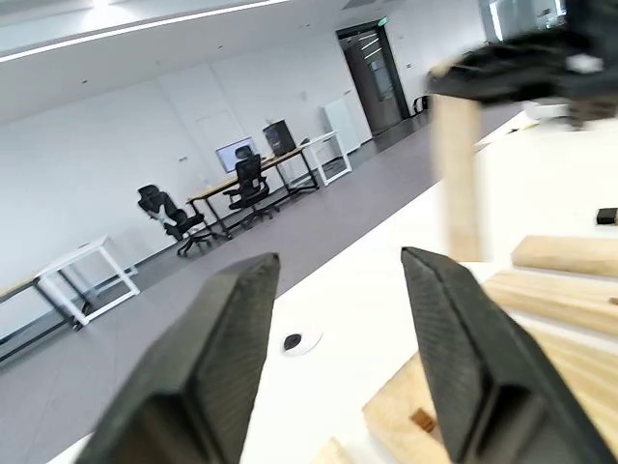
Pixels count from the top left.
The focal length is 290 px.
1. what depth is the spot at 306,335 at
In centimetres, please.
38.5 cm
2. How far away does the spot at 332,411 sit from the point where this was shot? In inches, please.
10.8 in
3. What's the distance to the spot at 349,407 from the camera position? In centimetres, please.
27.1 cm
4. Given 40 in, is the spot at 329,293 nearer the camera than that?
yes
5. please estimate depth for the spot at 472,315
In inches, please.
2.4 in
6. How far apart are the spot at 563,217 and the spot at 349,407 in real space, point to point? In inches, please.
14.9 in
